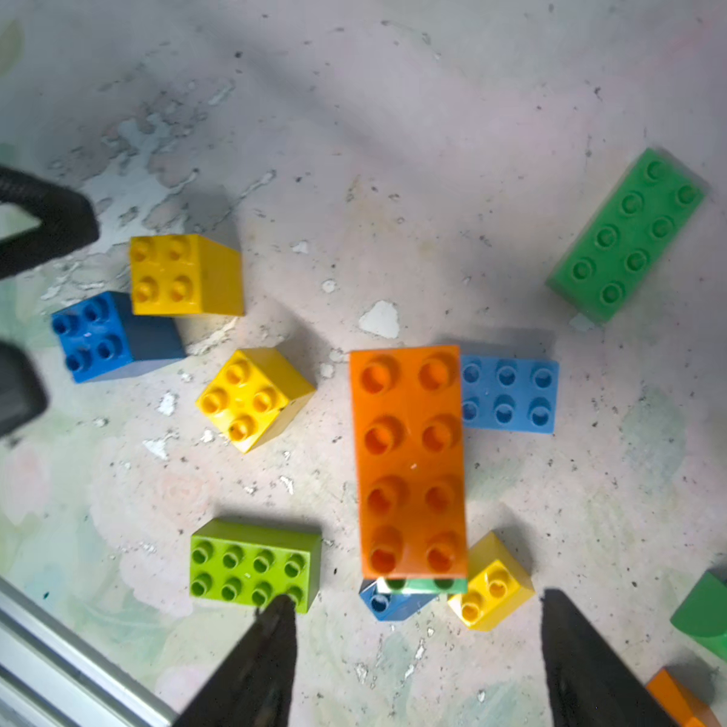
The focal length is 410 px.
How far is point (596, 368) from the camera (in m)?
0.206
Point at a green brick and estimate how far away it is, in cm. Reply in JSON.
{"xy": [618, 248], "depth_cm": 18.3}
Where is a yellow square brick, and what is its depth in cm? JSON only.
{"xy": [186, 271], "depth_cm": 18.1}
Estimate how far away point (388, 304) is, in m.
0.213
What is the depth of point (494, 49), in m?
0.200
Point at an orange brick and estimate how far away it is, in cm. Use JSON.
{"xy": [404, 382], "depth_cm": 11.5}
